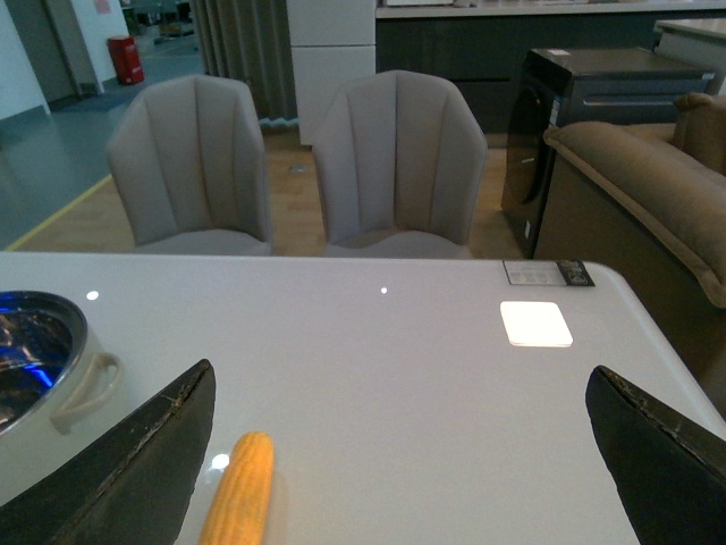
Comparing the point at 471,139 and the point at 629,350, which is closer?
the point at 629,350

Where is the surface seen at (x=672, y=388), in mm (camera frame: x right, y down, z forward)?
(381, 137, 552)

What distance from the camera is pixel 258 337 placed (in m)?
0.637

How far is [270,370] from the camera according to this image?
0.581 metres

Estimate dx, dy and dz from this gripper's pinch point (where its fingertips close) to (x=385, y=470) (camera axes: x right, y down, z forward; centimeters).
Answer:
(1.4, 17.1, 35.3)

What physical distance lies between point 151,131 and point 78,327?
0.984 m

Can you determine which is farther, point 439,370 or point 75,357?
point 439,370

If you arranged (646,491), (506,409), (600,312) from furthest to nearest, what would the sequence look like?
1. (600,312)
2. (506,409)
3. (646,491)

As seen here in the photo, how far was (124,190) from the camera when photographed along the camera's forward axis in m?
1.259

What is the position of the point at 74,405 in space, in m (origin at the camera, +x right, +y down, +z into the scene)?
(-0.242, 0.107, 0.374)

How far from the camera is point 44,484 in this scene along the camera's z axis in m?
0.065

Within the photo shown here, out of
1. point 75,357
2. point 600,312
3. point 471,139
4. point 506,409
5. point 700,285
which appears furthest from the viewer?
point 471,139

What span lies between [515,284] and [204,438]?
70.2cm

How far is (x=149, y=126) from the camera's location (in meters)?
1.230

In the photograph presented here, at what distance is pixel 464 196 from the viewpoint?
1206 millimetres

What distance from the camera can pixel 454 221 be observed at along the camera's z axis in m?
1.275

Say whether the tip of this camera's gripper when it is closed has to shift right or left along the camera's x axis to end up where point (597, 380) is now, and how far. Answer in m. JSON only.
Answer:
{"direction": "right", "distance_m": 0.043}

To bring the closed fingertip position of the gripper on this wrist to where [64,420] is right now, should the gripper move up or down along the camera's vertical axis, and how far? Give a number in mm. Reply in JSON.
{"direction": "down", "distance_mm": 92}

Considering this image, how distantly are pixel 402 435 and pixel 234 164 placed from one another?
989 millimetres

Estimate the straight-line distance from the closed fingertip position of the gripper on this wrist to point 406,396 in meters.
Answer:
0.458

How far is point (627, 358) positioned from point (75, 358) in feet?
2.093

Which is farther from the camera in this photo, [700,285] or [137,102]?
[137,102]

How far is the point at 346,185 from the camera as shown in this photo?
125.7 cm

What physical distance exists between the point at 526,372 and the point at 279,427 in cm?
31.4

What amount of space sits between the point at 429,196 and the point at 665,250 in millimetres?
592

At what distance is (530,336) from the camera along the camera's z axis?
633 mm

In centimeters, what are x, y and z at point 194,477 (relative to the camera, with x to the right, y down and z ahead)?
(-3.4, 4.0, 9.1)
